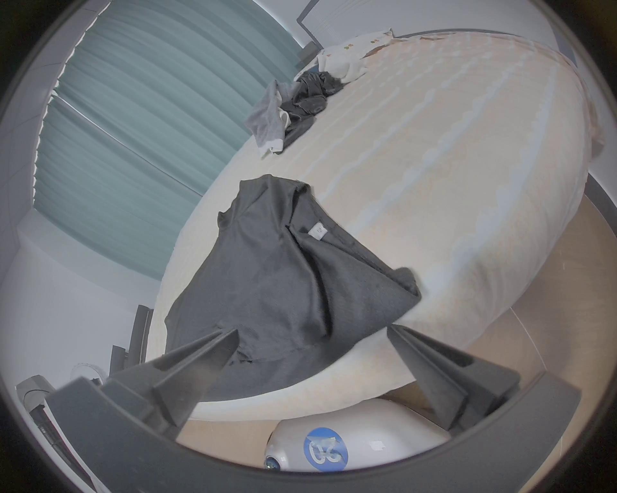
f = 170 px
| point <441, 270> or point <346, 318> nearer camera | point <441, 270> |
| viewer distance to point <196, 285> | 35.8 centimeters |
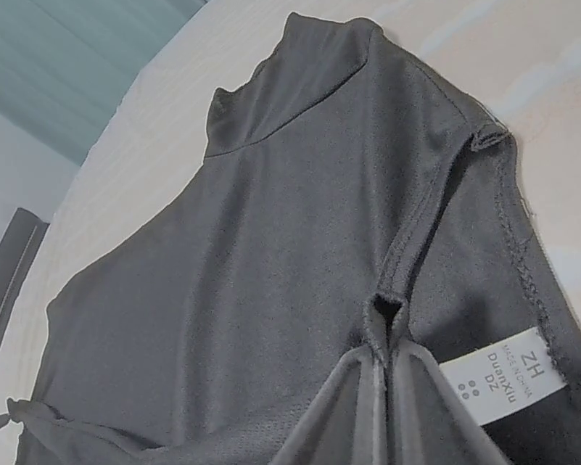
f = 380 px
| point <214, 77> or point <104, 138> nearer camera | point <214, 77> |
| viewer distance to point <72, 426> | 29.7 centimeters |
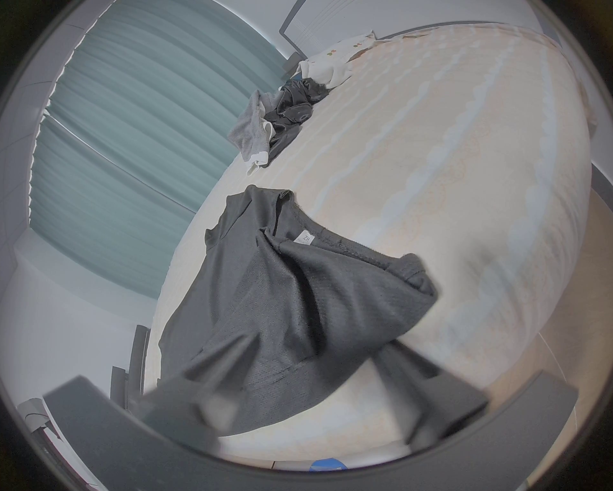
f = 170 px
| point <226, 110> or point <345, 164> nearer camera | point <345, 164> |
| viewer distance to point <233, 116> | 116.6 centimeters |
